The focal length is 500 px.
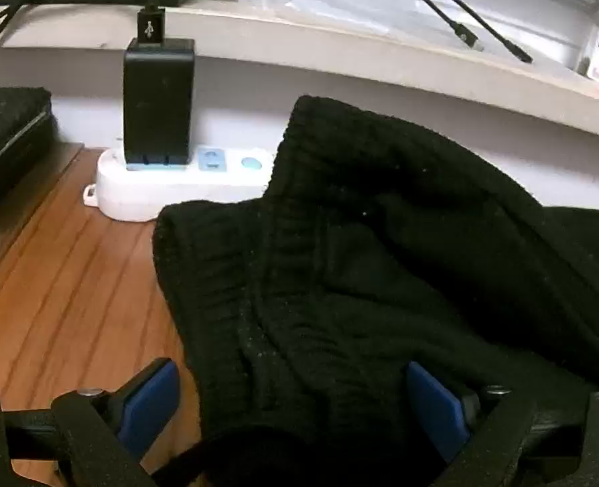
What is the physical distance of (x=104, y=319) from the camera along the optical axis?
0.209 metres

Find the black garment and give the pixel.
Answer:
[418,270]

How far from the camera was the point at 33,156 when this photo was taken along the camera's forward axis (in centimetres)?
28.6

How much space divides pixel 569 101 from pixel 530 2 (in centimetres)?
13.1

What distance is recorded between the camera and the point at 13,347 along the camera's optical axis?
183 millimetres

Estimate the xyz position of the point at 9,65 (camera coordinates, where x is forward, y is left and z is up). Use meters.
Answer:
(0.285, 0.195, 0.121)

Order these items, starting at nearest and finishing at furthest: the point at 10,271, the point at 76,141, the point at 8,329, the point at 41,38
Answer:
the point at 8,329 → the point at 10,271 → the point at 41,38 → the point at 76,141

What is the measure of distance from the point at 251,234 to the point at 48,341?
0.319 ft

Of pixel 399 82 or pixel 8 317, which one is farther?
pixel 399 82

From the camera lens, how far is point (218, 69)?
0.318 metres

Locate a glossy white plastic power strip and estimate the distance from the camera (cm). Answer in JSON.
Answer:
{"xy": [177, 183], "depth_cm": 27.1}

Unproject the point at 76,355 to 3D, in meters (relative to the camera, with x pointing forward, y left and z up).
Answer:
(0.188, 0.091, -0.045)

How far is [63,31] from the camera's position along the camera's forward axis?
0.259 meters

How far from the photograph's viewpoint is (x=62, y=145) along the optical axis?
1.098ft

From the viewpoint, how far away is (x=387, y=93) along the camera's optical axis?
340 millimetres

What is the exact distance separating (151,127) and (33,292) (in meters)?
0.107

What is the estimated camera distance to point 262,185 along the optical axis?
284 mm

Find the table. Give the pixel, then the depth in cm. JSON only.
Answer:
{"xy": [29, 311], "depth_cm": 20.2}

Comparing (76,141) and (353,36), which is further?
(76,141)

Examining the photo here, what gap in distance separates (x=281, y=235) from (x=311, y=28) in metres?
0.150
